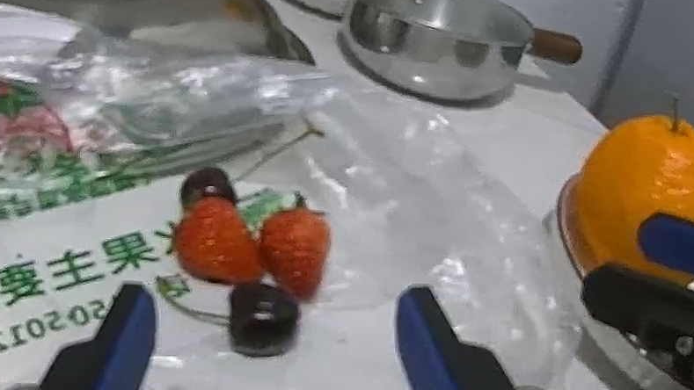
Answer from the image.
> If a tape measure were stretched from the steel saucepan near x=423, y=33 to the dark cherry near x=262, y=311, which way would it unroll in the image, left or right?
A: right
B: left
B
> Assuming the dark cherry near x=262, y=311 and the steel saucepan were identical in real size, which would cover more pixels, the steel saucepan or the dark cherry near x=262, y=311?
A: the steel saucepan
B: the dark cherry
B
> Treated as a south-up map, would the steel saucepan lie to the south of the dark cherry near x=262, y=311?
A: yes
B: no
A
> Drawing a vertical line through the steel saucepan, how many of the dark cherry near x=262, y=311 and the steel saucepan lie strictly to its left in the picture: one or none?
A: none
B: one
B
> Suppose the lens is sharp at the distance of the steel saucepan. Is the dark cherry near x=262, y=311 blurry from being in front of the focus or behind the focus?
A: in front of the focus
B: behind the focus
A
